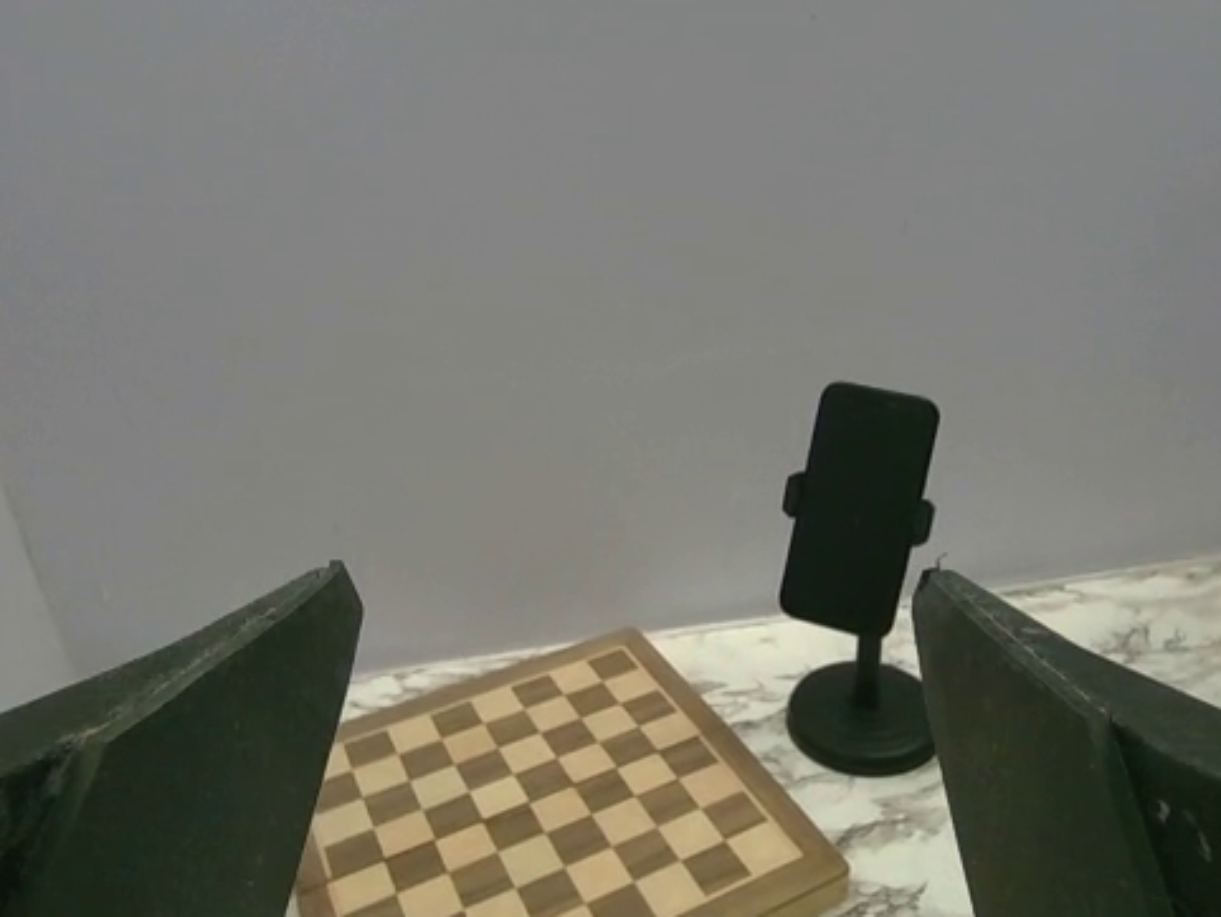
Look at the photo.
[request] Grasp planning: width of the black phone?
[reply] The black phone is approximately 84 mm in width.
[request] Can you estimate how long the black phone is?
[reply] The estimate for the length of the black phone is 145 mm.
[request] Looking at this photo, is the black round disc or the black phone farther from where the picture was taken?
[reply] Seen from the camera, of the black round disc and the black phone the further one is the black round disc.
